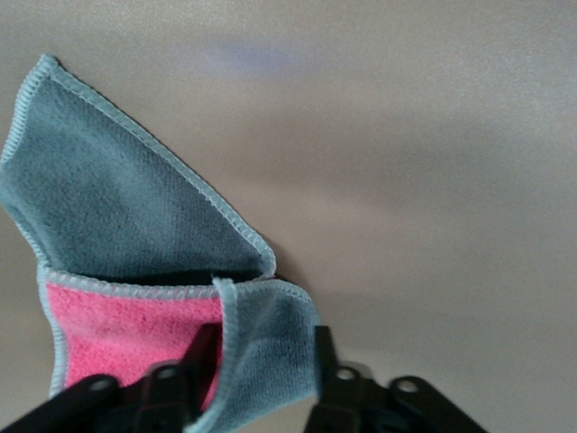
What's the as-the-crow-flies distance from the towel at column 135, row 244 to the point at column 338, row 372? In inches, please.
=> 3.7
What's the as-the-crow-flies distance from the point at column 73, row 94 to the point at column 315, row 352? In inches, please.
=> 5.8
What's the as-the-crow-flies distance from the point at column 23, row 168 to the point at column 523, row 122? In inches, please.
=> 8.4
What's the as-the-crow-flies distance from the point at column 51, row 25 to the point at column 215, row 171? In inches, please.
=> 3.3
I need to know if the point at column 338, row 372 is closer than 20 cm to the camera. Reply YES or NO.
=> YES
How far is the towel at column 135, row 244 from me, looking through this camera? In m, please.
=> 0.144
